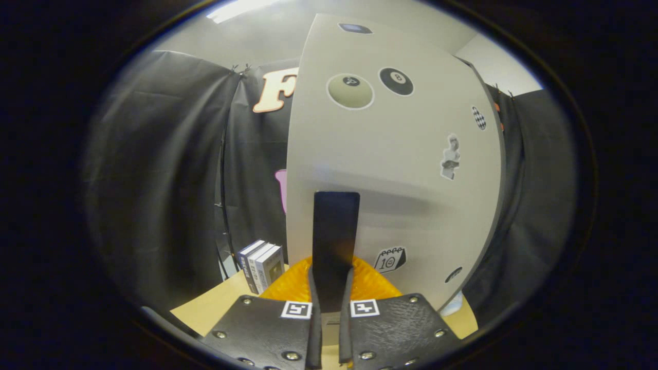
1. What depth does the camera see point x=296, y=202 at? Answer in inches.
Close to 5.3 inches.
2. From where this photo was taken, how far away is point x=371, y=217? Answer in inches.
Depth: 5.8 inches.
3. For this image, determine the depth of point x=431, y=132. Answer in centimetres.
Its depth is about 14.1 centimetres.
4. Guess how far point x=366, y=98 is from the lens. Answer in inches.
It's 5.0 inches away.
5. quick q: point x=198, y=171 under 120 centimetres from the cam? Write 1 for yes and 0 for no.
1
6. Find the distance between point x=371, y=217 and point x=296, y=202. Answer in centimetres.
Best guess: 6.8 centimetres.
